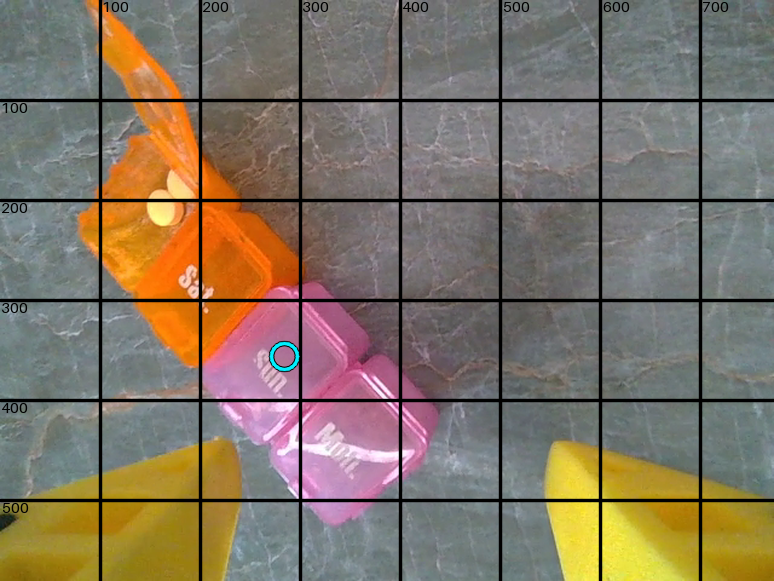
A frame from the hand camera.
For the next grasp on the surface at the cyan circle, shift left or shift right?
Left.

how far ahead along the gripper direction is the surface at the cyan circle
Approximately 3.4 cm.

